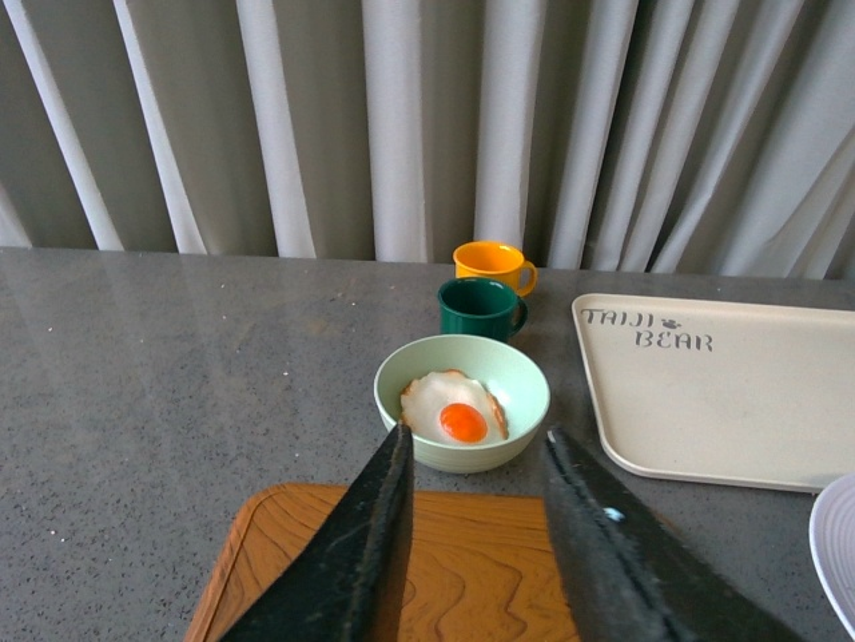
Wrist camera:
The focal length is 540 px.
- how far left-right is the wooden cutting board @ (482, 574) relative to the hand
I need it in inches. Answer in a sentence.
- Seen from the wrist camera, the wooden cutting board is offset from the fingertips by 1.0 inches to the right.
- Report fingertip-to-white ridged plate @ (832, 515) range. I need it in inches. Answer in a sentence.
- The straight-line distance between the gripper tips and the white ridged plate @ (832, 515) is 13.7 inches.
- Tell me whether the wooden cutting board is above or below the gripper axis in the wrist view, and how far. I need it in inches. Answer in a sentence.
- Relative to where the jaws point in the wrist view, the wooden cutting board is 8.3 inches down.
- What's the approach distance from the fingertips to the wooden cutting board, in inches? Answer in a sentence.
- The approach-axis offset between the TCP and the wooden cutting board is 4.7 inches.
